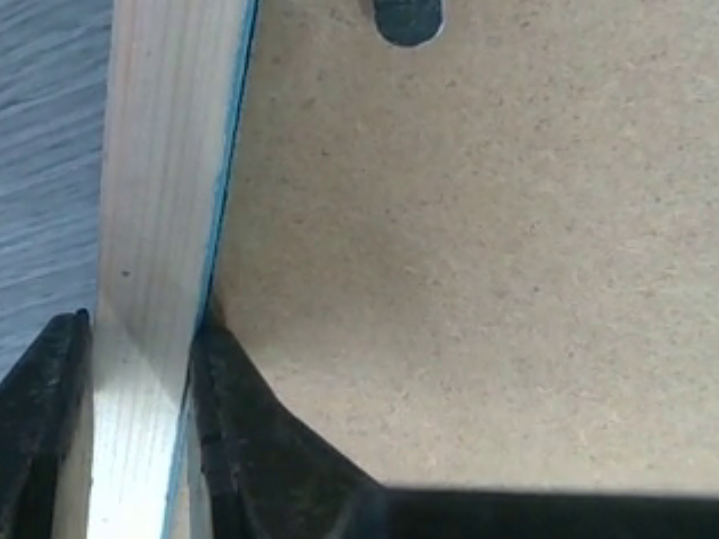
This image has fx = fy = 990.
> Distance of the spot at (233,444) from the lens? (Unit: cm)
9.4 centimetres.
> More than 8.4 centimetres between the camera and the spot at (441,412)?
Yes.
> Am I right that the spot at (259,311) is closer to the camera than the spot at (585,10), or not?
No.
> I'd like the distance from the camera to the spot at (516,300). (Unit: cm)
15.0 centimetres.
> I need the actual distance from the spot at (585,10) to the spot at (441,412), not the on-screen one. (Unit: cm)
7.1 centimetres.
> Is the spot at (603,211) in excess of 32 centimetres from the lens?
No.
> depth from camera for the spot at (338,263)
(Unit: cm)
14.8 centimetres.
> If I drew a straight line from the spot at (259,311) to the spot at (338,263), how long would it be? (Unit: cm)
1.6 centimetres.
